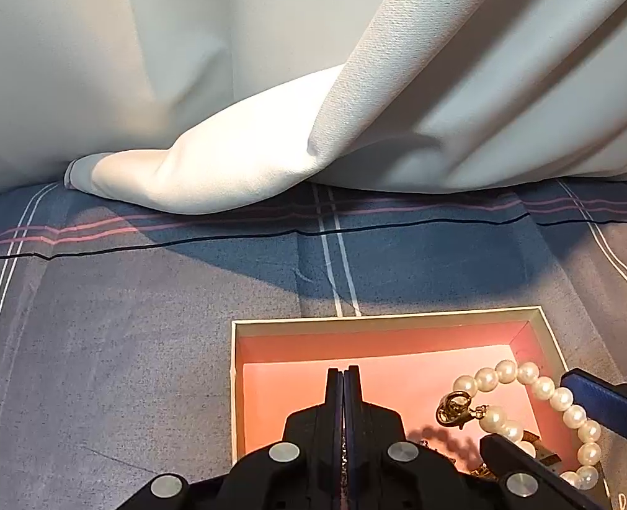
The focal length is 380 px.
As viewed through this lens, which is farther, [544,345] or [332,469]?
[544,345]

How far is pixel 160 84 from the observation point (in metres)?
0.287

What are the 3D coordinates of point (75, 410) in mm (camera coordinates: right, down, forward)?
(-161, 99, 202)

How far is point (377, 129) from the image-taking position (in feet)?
0.736

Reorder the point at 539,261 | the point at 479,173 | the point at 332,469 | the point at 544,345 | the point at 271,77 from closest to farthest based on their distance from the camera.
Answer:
the point at 332,469 < the point at 544,345 < the point at 271,77 < the point at 479,173 < the point at 539,261

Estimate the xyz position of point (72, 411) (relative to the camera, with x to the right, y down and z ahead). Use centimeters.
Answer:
(-16.4, 10.0, 20.2)

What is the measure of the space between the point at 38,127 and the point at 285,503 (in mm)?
361

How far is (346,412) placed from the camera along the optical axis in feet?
0.318

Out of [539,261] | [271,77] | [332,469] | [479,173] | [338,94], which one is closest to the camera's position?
[332,469]

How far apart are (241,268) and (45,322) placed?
0.563 ft

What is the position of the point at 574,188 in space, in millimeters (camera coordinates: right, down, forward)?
(326, -90, 394)

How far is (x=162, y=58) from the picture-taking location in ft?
0.885

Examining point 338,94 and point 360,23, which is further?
point 360,23

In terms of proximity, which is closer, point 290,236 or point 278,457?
point 278,457

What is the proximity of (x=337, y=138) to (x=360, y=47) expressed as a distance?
4.5 cm

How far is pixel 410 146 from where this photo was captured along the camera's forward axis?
0.247m

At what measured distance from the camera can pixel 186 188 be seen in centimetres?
23.9

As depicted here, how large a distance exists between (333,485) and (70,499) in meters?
0.203

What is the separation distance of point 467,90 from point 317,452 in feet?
0.672

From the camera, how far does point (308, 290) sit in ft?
0.924

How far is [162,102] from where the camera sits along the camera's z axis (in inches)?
11.84

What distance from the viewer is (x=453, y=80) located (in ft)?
0.631

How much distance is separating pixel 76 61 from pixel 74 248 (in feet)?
0.541
